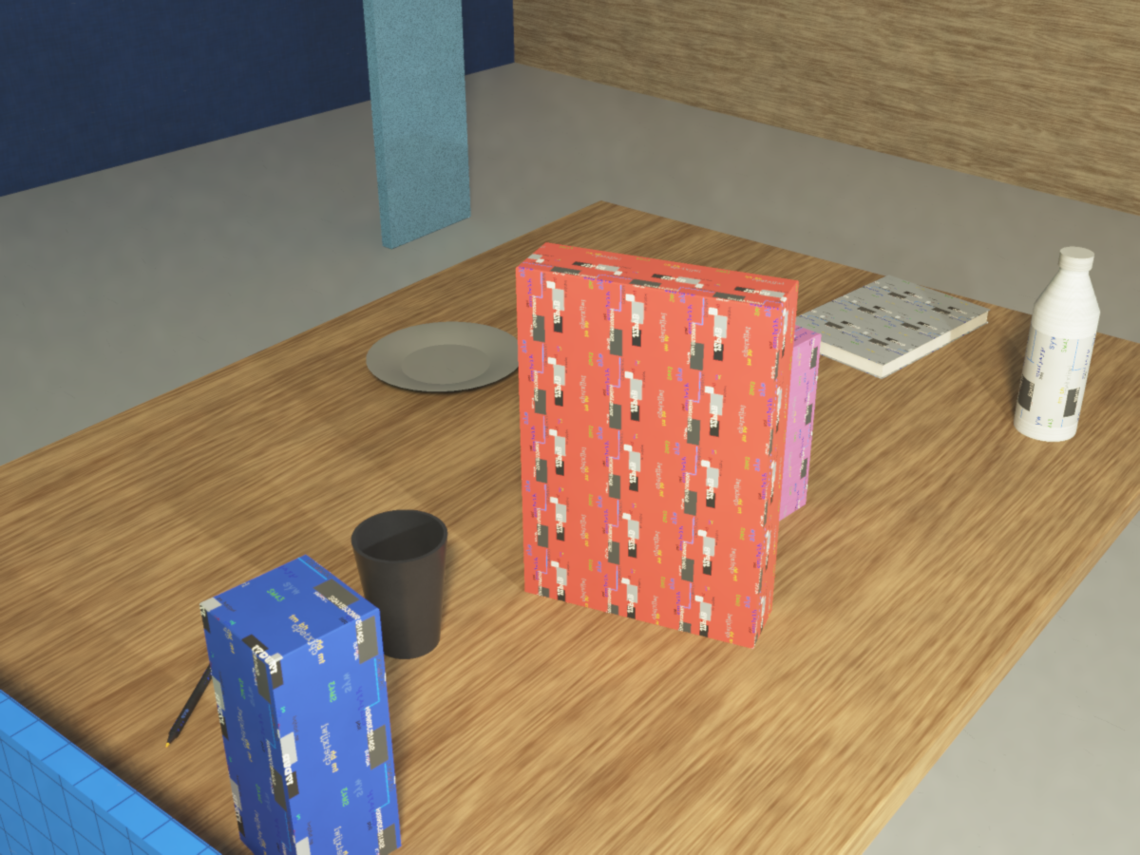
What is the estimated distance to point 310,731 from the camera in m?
0.778

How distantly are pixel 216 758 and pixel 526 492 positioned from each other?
0.303 meters

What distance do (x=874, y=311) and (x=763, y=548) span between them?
0.623 meters

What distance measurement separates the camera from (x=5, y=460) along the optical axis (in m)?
2.653

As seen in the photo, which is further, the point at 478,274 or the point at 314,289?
the point at 314,289

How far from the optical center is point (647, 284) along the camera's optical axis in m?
0.943

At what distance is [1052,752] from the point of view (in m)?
1.920

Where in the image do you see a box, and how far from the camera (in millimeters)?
(654, 436), 992 millimeters

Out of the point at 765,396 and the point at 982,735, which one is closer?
the point at 765,396

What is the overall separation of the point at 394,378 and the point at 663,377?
0.522m

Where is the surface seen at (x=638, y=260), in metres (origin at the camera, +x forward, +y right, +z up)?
(0.981, 0.050, 0.121)

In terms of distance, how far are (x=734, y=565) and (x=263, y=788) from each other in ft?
1.266

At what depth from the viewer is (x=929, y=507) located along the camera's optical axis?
122.1 cm

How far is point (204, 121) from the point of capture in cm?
439.4

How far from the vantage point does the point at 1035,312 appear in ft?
4.226

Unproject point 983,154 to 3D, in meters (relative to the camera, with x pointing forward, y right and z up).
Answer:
(4.048, 1.235, 0.815)

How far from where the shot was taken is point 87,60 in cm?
403.9

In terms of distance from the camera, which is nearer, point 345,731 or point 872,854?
point 345,731
